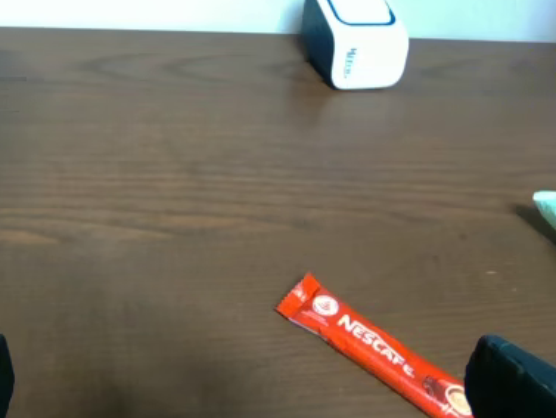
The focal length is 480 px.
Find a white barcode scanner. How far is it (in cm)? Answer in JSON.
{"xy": [356, 37], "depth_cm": 48.3}
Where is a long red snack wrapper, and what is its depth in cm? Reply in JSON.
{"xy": [313, 309], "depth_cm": 28.1}
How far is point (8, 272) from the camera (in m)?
0.289
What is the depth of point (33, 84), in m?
0.458
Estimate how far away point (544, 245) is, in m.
0.356
